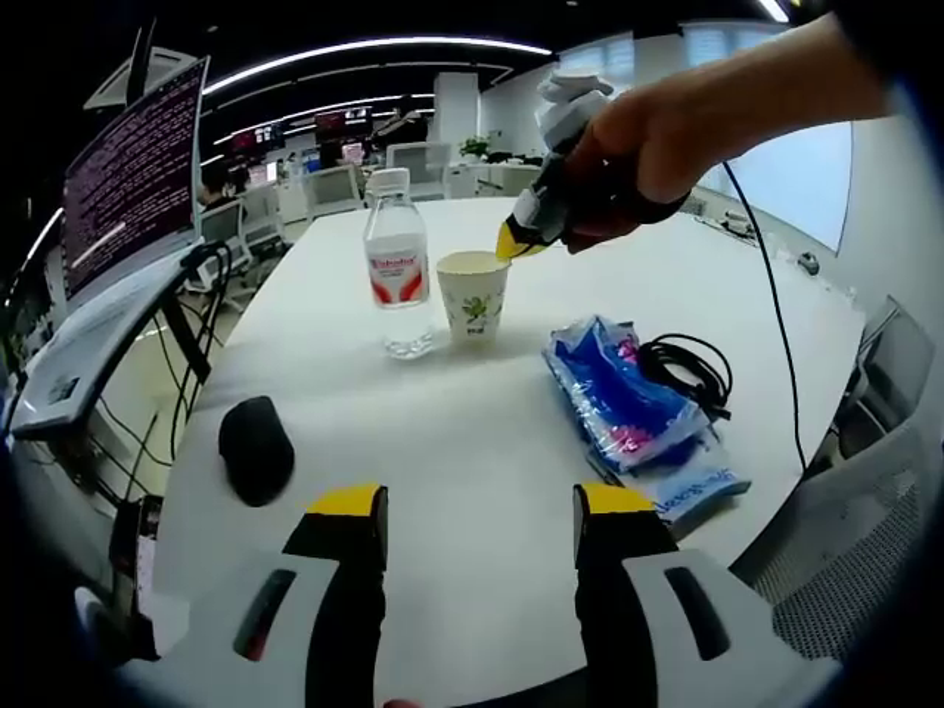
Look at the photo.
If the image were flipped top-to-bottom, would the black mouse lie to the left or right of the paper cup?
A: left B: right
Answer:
A
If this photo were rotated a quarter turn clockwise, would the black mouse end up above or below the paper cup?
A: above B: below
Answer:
A
